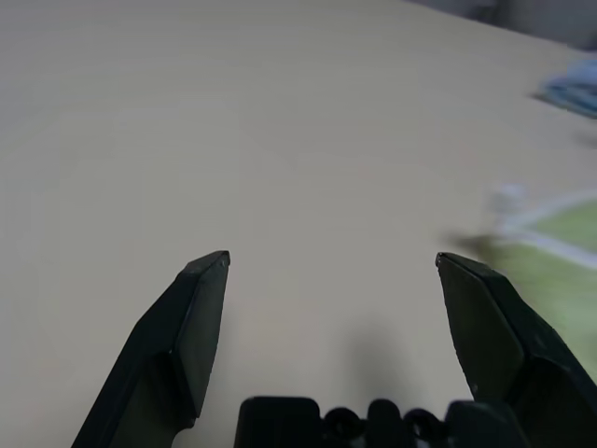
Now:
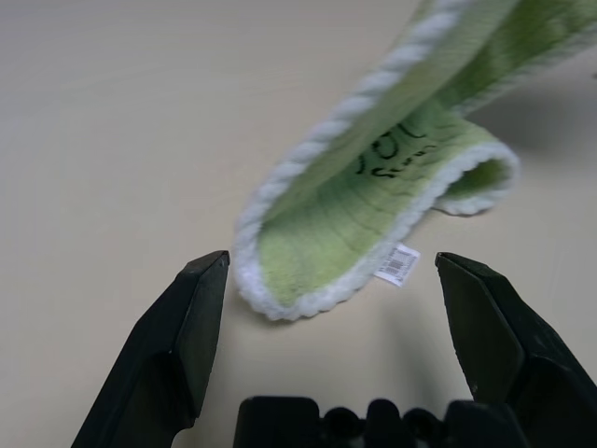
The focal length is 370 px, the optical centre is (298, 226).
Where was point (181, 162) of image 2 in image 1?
[229, 152]
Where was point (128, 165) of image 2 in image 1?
[185, 154]
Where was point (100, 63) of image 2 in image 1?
[123, 73]
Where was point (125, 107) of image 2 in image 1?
[163, 110]
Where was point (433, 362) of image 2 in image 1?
hidden
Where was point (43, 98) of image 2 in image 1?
[85, 101]
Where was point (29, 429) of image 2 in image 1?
hidden
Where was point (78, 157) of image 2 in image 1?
[139, 148]
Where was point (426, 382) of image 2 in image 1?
hidden
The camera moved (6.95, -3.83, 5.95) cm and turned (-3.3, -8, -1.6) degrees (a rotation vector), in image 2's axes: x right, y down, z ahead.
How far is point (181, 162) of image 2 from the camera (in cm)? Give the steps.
Match in image 1: (229, 152)
Lens distortion: small
With the camera's turn undone = (229, 152) rotated by (3.3, 8, 1.6) degrees = (283, 130)
Disparity in x = 283 - 181 = 102 px
Pixels from centre = 283 - 298 = -15 px
Depth = (focal length * move right - pixels from centre * move ahead) / disparity = (370 * 6.95 - (-15) * 5.95) / 102 = (2571.5 - (-89.25)) / 102 = 2660.75 / 102 = 26.1 cm
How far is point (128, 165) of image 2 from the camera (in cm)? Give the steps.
Match in image 1: (185, 154)
Lens distortion: small
With the camera's turn undone = (185, 154) rotated by (3.3, 8, 1.6) degrees = (241, 132)
Disparity in x = 241 - 128 = 113 px
Pixels from centre = 241 - 298 = -57 px
Depth = (focal length * move right - pixels from centre * move ahead) / disparity = (370 * 6.95 - (-57) * 5.95) / 113 = (2571.5 - (-339.15)) / 113 = 2910.65 / 113 = 25.8 cm
